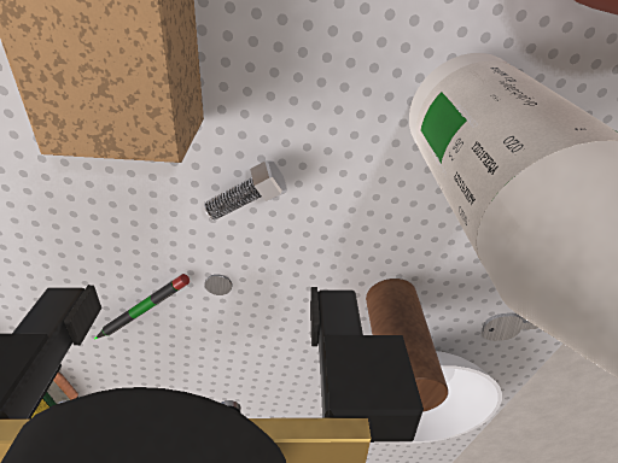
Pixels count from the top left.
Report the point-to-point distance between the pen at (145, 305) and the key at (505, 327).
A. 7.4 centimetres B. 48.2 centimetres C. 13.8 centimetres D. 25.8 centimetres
D
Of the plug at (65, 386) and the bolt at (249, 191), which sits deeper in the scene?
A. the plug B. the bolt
A
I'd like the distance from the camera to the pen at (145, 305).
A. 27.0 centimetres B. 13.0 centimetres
A
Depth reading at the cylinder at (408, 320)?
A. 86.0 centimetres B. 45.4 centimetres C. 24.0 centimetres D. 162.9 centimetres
C
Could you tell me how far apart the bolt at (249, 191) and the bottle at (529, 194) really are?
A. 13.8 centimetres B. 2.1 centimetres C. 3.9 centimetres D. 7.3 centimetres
A
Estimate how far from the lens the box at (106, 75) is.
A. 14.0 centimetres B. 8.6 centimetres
A
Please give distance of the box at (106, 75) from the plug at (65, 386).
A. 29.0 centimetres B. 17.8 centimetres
A
